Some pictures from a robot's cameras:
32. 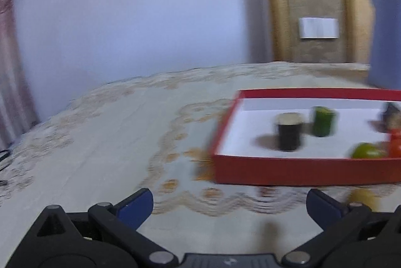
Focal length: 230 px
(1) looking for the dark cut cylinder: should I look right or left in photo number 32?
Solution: Right
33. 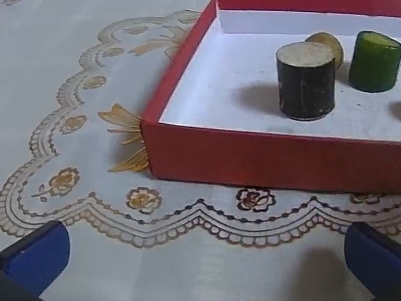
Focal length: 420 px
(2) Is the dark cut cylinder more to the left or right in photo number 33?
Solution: Right
